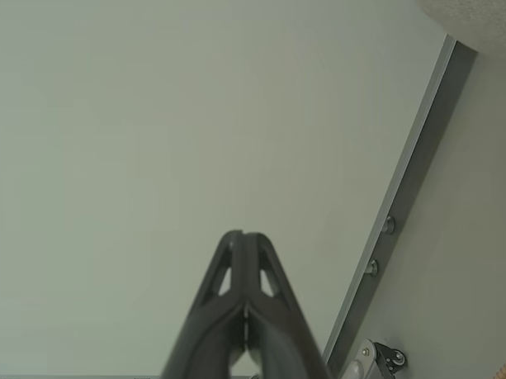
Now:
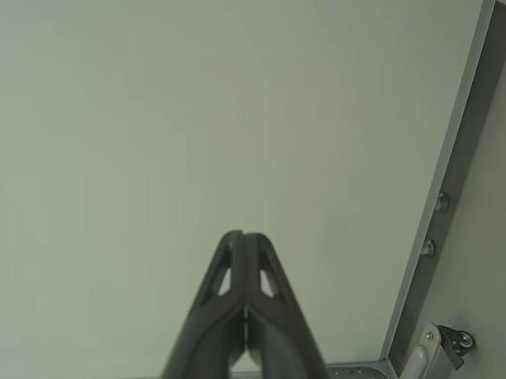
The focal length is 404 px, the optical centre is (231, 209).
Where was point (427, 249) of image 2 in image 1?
[370, 269]
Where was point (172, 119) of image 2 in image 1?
[135, 114]
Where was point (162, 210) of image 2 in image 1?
[115, 205]
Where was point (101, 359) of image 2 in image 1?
[35, 354]
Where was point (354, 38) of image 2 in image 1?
[323, 58]
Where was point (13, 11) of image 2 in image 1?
out of view
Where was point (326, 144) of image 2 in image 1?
[286, 158]
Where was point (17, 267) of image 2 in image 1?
out of view
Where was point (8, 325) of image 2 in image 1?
out of view
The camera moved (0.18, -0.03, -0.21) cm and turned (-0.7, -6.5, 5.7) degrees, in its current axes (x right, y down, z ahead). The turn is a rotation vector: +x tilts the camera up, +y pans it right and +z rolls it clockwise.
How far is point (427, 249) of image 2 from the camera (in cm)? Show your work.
In image 1: (370, 269)
Lens distortion: small
Corrected for the turn = (370, 269) rotated by (0.7, 6.5, -5.7) degrees = (429, 250)
Shift in x = 429 - 427 = 2 px, too small to triangulate
Estimated depth: about 81.9 cm
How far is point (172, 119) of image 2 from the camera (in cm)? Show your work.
In image 1: (135, 114)
Lens distortion: small
Corrected for the turn = (135, 114) rotated by (0.7, 6.5, -5.7) degrees = (173, 118)
Shift in x = 173 - 172 = 1 px, too small to triangulate
Estimated depth: about 61.5 cm
